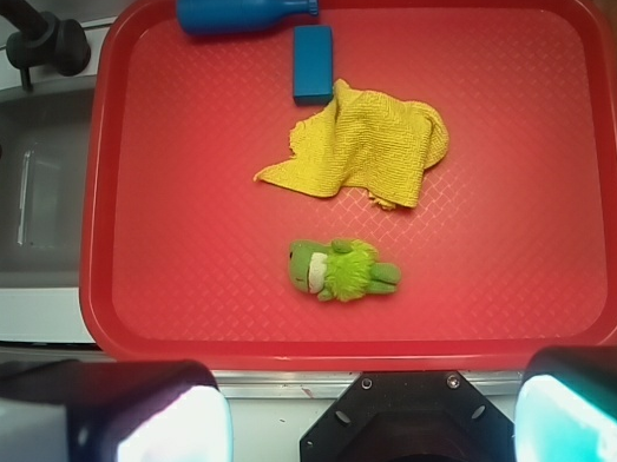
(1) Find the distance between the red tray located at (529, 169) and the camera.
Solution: about 30.3cm
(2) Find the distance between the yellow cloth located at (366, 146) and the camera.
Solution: about 28.9cm
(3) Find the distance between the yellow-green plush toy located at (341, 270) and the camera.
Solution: about 28.2cm
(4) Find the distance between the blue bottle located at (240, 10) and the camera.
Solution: about 30.2cm
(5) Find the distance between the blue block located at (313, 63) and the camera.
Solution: about 30.6cm
